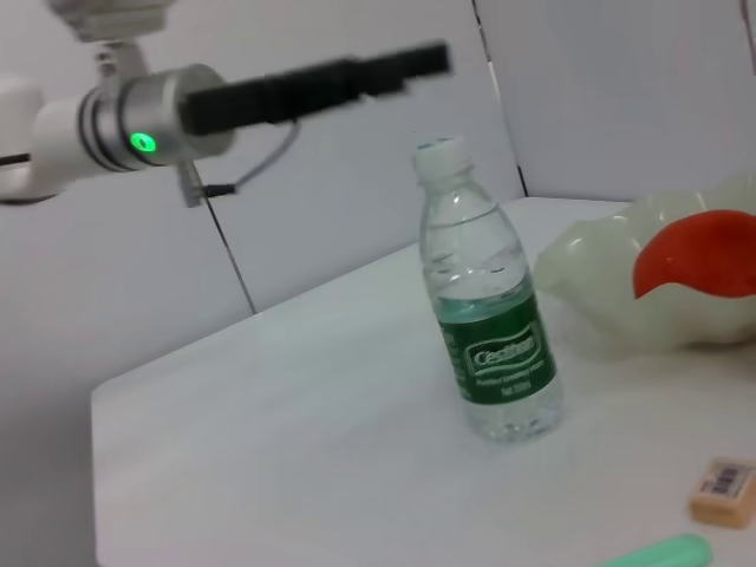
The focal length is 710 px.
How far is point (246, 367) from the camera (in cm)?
70.4
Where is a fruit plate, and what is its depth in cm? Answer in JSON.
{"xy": [595, 278], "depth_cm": 54.7}
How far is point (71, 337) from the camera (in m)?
0.806
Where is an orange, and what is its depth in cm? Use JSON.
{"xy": [697, 254], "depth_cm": 44.5}
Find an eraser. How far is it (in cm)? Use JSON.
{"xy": [723, 489], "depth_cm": 30.9}
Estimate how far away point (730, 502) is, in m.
0.301
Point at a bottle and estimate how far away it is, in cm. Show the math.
Position in the image: (491, 319)
Edge pixels: (440, 141), (521, 440)
Size in pixels = √((521 − 440)² + (440 − 141)²) = 310 px
Real size ≈ 17.6 cm
Distance from the camera = focal length × real size ÷ size in pixels = 710 × 17.6 ÷ 310 = 40.3 cm
